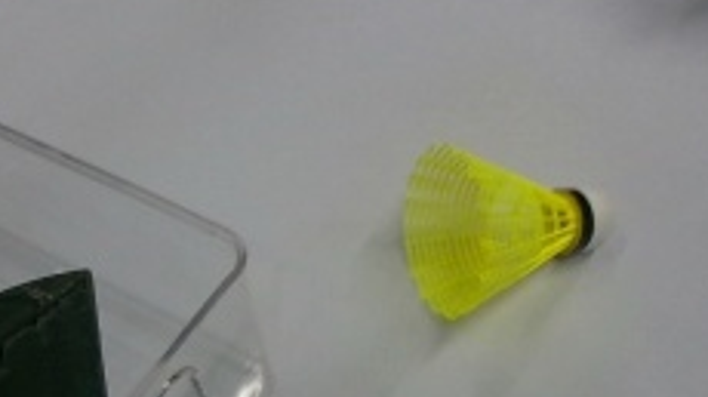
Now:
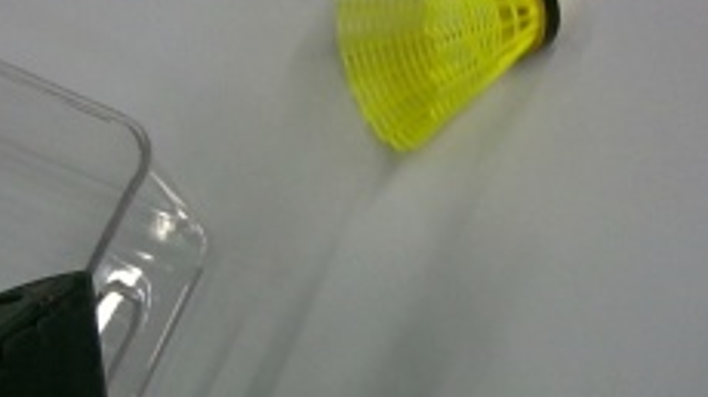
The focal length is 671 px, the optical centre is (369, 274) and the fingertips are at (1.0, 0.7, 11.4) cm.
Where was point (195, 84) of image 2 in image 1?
[280, 256]
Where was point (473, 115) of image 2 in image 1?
[518, 301]
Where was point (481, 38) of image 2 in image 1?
[525, 227]
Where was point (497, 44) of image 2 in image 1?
[539, 234]
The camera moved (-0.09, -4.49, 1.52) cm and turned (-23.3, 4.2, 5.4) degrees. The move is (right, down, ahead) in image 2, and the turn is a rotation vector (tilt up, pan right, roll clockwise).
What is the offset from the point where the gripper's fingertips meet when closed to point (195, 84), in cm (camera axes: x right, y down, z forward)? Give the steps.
In image 1: (280, 256)
Lens distortion: small
Corrected for the turn = (280, 256) rotated by (23.3, -4.2, -5.4) degrees = (202, -26)
Disparity in y = -26 - 84 = -110 px
Pixels from centre = -26 - 274 = -300 px
Depth = (focal length · move down - pixels from centre · move ahead) / disparity = (671 · (-4.49) - (-300) · 1.52) / (-110) = (-3012.79 - (-456)) / (-110) = -2556.79 / (-110) = 23.2 cm
Right of the camera = (x - centre x) · depth / focal length = (195 - 369) · 23.2 / 671 = -6.0 cm
Down from the camera = (y - centre y) · depth / focal length = (84 - 274) · 23.2 / 671 = -6.6 cm
From the fingertips = (right, down, depth) - fingertips = (-6.0, -6.6, 23.2) - (1.0, 0.7, 11.4) = (-7.0, -7.3, 11.8) cm
If I closed now, would that point be between the fingertips? no
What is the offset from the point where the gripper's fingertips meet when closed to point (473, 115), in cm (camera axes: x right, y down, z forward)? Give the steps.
In image 1: (518, 301)
Lens distortion: small
Corrected for the turn = (518, 301) rotated by (23.3, -4.2, -5.4) degrees = (464, 5)
Disparity in y = 5 - 115 = -110 px
Pixels from centre = 5 - 274 = -269 px
Depth = (focal length · move down - pixels from centre · move ahead) / disparity = (671 · (-4.49) - (-269) · 1.52) / (-110) = (-3012.79 - (-408.88)) / (-110) = -2603.91 / (-110) = 23.7 cm
Right of the camera = (x - centre x) · depth / focal length = (473 - 369) · 23.7 / 671 = 3.7 cm
Down from the camera = (y - centre y) · depth / focal length = (115 - 274) · 23.7 / 671 = -5.6 cm
From the fingertips = (right, down, depth) - fingertips = (3.7, -5.6, 23.7) - (1.0, 0.7, 11.4) = (2.7, -6.3, 12.3) cm
If I closed now, would that point be between the fingertips? no
